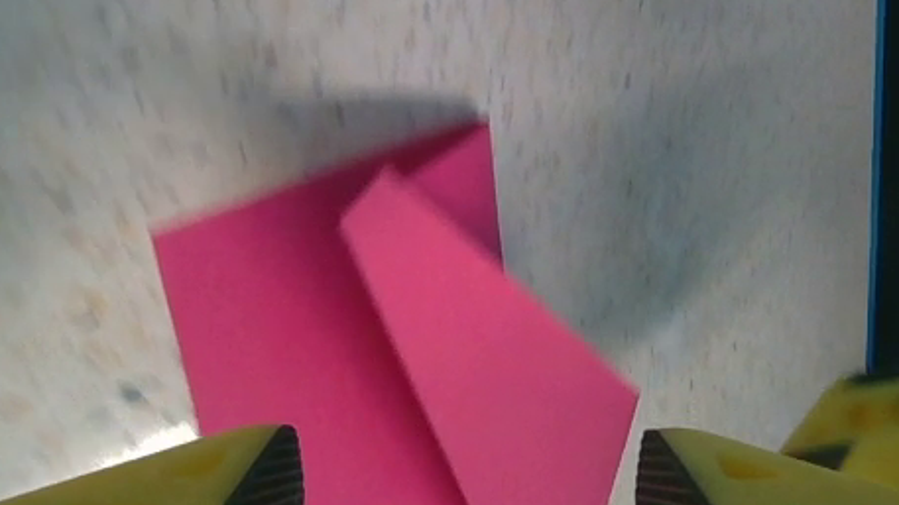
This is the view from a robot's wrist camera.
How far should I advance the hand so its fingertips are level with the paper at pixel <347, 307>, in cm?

7.2 cm.

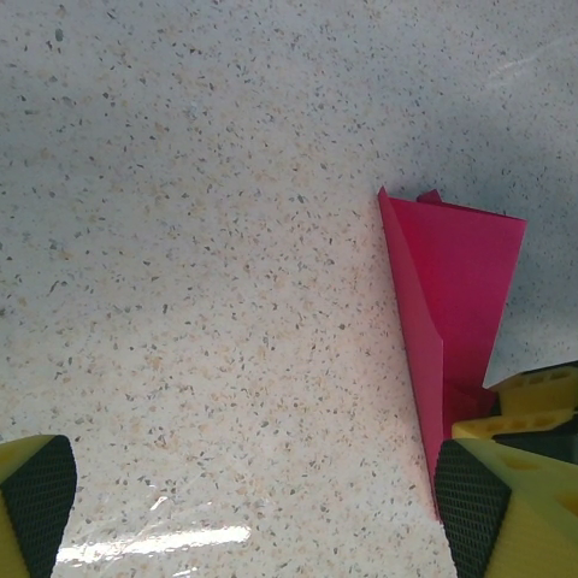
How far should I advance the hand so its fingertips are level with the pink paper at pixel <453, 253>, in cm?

19.2 cm.

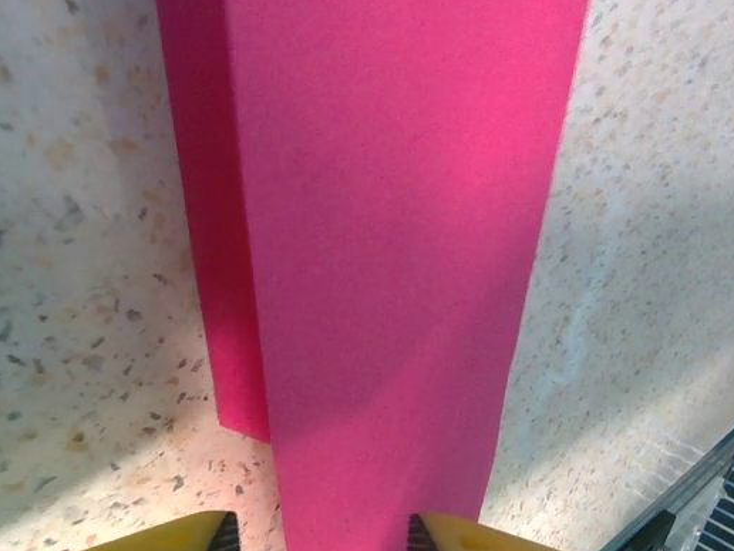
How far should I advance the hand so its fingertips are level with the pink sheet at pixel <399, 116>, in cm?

3.7 cm.

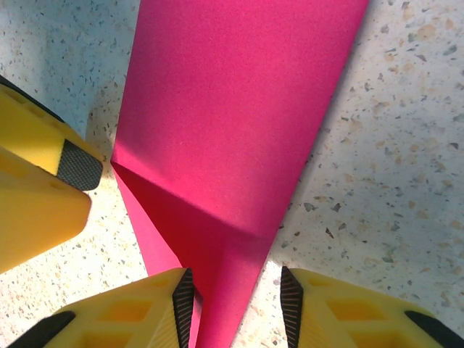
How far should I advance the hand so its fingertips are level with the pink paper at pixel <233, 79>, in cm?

5.2 cm.

